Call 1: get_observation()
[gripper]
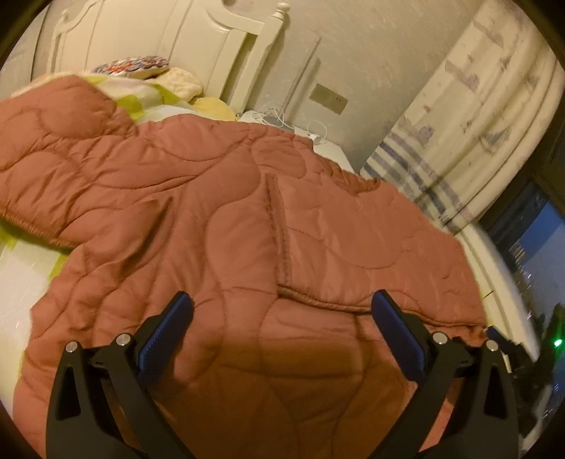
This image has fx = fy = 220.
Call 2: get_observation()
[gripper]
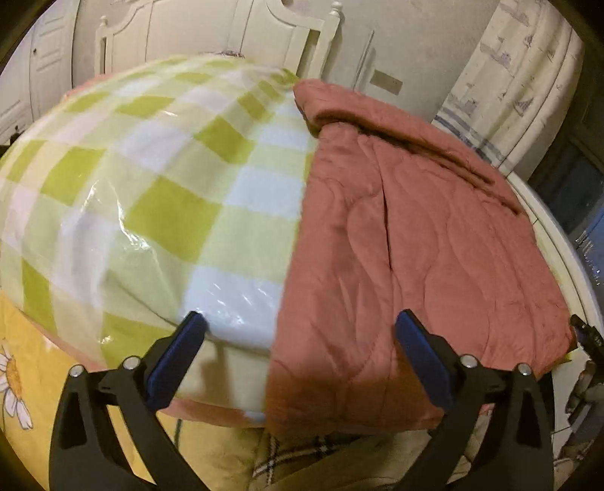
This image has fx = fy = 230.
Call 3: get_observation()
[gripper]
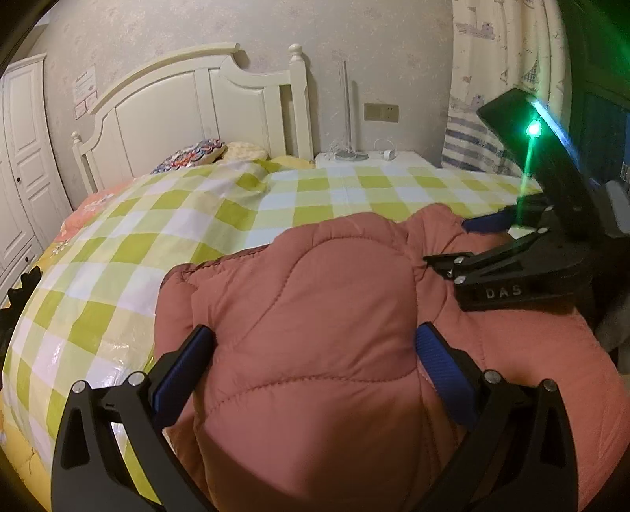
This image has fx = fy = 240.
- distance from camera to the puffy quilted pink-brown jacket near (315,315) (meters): 0.106
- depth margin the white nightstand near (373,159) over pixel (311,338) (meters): 0.903
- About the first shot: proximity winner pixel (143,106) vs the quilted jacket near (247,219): quilted jacket near (247,219)
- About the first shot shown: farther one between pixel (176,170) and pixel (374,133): pixel (374,133)
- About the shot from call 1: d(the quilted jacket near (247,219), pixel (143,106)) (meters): 0.283
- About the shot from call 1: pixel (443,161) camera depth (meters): 0.581
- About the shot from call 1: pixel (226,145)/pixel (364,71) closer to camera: pixel (226,145)
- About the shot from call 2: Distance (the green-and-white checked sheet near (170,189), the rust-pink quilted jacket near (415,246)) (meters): 0.197
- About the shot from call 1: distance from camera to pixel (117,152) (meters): 0.130
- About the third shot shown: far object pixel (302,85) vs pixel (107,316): pixel (302,85)
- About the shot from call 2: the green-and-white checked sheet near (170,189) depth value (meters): 0.150
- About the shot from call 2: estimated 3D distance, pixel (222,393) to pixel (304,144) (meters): 0.263
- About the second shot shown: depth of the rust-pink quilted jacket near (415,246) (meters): 0.174
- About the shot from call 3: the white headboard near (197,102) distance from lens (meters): 0.893
